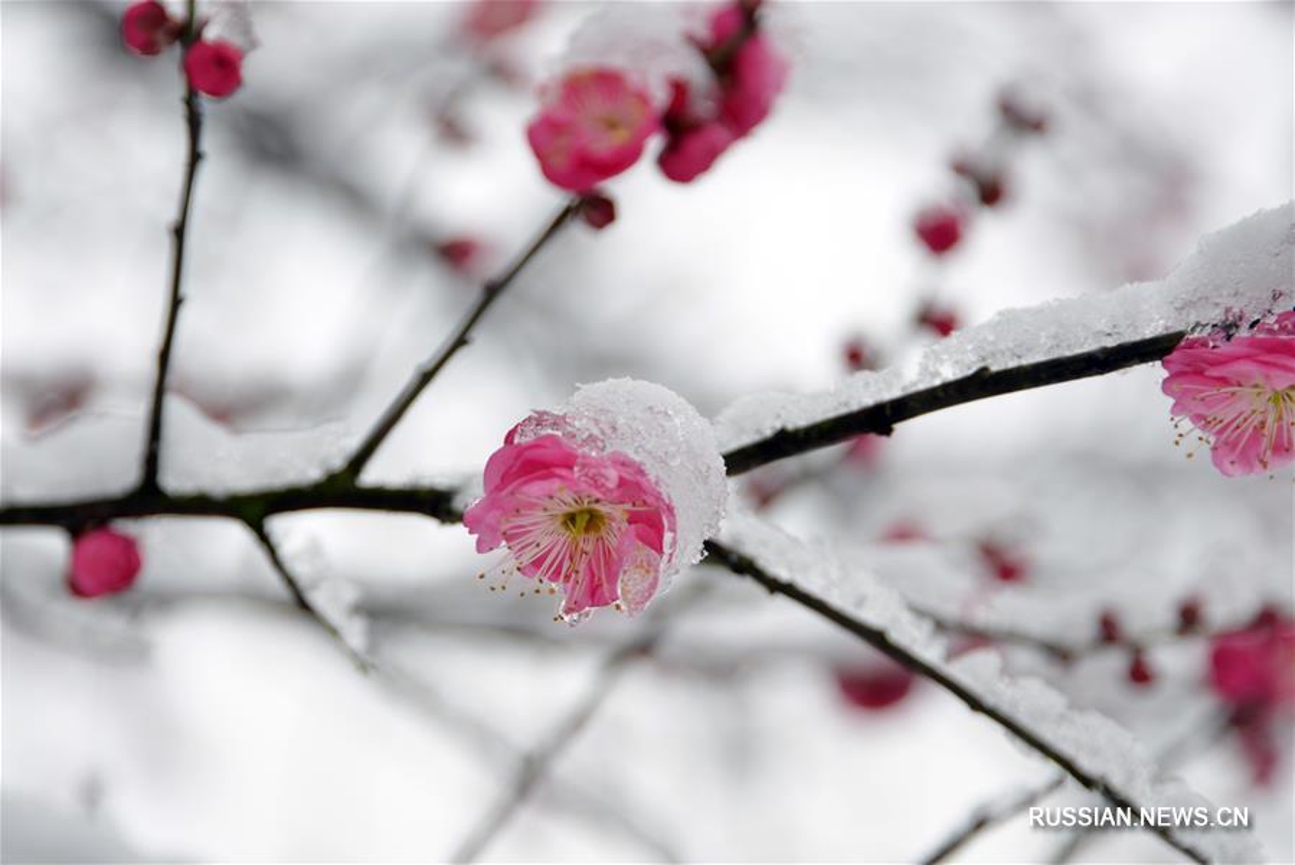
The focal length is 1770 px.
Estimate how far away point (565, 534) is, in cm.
21.9
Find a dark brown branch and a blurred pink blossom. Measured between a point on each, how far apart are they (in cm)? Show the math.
Dark brown branch: at (945, 397), depth ≈ 20.4 cm
Blurred pink blossom: at (591, 129), depth ≈ 25.3 cm
Gap across the image ≈ 5.8 cm
Depth gap = 25.3 − 20.4 = 4.9 cm
Distance = √(gap across the image² + depth gap²) = √(5.8² + 4.9²) = 7.6 cm
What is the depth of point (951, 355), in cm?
20.7
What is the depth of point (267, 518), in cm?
23.5
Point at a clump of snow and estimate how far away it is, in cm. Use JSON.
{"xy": [659, 451], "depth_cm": 19.6}
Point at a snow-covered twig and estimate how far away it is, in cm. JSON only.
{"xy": [451, 345], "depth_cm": 23.7}
